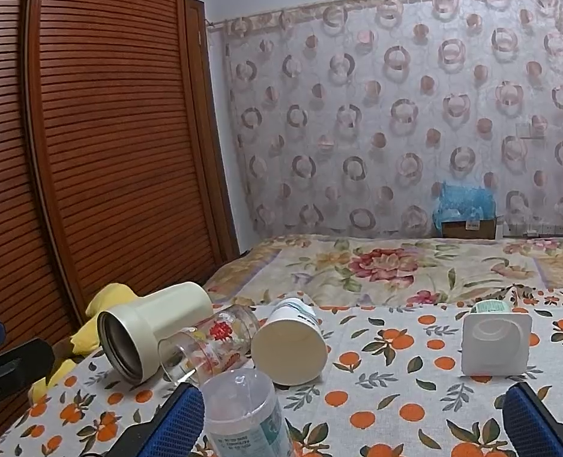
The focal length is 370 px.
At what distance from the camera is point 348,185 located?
88.25 inches

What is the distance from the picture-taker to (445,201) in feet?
6.50

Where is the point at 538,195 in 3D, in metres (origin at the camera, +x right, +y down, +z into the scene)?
(1.429, -0.238, 1.728)

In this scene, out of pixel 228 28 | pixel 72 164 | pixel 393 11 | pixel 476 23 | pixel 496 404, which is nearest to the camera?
pixel 496 404

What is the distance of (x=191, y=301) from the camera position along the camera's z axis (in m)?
0.44

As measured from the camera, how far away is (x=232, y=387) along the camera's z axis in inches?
8.73

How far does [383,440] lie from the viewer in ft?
0.79

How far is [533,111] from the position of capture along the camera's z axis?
5.376 feet

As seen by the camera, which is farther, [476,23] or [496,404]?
[476,23]

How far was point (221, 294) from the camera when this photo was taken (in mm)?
1149

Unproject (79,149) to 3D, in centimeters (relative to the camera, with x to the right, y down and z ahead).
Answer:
(-59.4, -24.5, 94.8)

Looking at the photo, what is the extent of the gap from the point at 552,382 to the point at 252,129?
7.652 feet

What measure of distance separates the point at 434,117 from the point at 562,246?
1.08 m

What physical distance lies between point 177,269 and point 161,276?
0.287 feet

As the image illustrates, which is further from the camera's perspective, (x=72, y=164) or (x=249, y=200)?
(x=249, y=200)

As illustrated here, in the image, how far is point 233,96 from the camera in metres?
2.38

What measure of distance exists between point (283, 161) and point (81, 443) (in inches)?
86.13

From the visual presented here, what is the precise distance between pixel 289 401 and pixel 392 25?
215.4 cm

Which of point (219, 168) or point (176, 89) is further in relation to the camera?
point (219, 168)

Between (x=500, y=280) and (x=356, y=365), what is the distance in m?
0.88

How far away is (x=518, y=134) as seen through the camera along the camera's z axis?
5.656 feet

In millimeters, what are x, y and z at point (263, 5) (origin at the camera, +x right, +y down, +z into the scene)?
(-192, -1494, 2150)

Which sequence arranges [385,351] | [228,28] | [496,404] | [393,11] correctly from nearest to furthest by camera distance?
[496,404]
[385,351]
[393,11]
[228,28]
